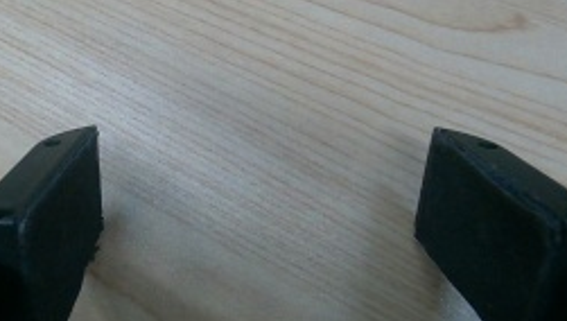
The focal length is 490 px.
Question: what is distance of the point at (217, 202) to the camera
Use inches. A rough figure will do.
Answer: 4 inches.

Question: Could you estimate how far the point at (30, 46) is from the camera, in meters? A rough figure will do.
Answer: 0.12 meters.

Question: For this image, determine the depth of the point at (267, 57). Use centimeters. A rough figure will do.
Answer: 13 centimeters.

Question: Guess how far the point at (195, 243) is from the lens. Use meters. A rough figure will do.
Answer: 0.10 meters.

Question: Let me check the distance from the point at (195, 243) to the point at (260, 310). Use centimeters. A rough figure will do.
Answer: 2 centimeters.

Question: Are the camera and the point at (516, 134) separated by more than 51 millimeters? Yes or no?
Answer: Yes.

